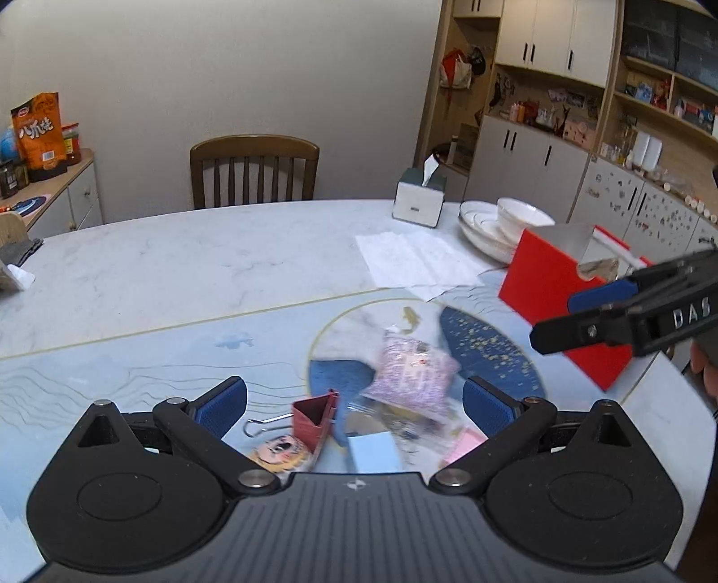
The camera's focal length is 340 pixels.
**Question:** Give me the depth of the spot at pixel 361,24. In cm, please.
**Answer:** ~93.6 cm.

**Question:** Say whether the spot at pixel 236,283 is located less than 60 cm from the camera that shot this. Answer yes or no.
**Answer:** Yes.

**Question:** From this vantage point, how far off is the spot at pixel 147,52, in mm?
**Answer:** ~693 mm.

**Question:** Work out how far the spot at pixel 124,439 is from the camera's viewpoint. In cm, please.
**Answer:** ~6.3 cm.

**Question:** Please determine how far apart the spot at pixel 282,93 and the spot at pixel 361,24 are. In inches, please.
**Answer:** ~16.0 in.

